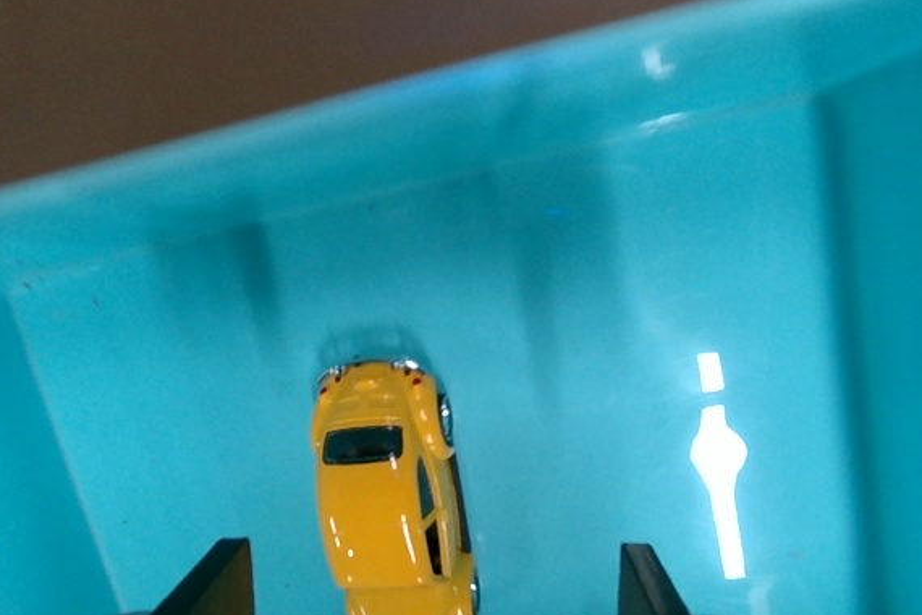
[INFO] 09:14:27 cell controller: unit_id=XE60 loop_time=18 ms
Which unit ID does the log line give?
XE60
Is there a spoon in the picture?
No, there isn't.
Say whether the arm needs to shift left or right to align with the car located at (393, 502).
left
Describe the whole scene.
A shiny turquoise tray fills most of the view, with a brown surface beyond its upper edge. A yellow toy car with dark windows lies in it, partly cut off by the bottom of the photo. Two dark gripper tips poke in from below, and bright white reflections show on the right side of the tray.
How far ahead of the fingertips is the car located at (393, 502), measured along the gripper's pointing direction?
3 cm
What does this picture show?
A yellow toy car sits in a shiny turquoise tray, with the dark tips of a gripper at the bottom edge.
